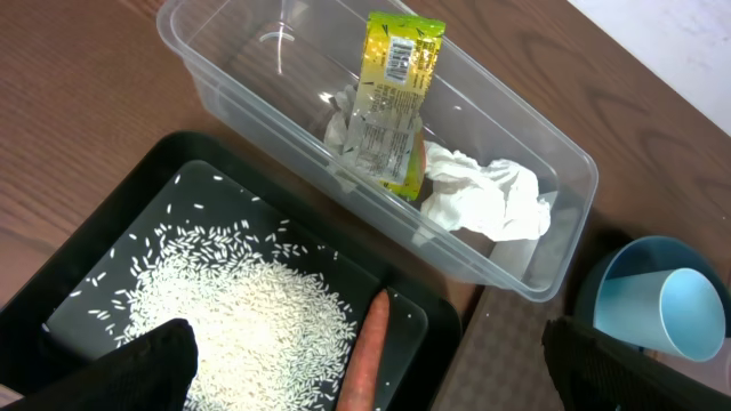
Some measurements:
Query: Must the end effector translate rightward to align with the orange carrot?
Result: No.
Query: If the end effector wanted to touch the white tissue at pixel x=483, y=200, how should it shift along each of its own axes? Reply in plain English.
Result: Shift 96 mm right, 59 mm down and 208 mm forward.
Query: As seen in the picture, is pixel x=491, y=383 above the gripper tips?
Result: No.
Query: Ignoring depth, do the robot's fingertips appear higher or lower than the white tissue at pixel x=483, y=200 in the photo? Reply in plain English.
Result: The robot's fingertips are lower in the photo.
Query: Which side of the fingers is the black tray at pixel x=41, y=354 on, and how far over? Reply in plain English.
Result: It's 215 mm left.
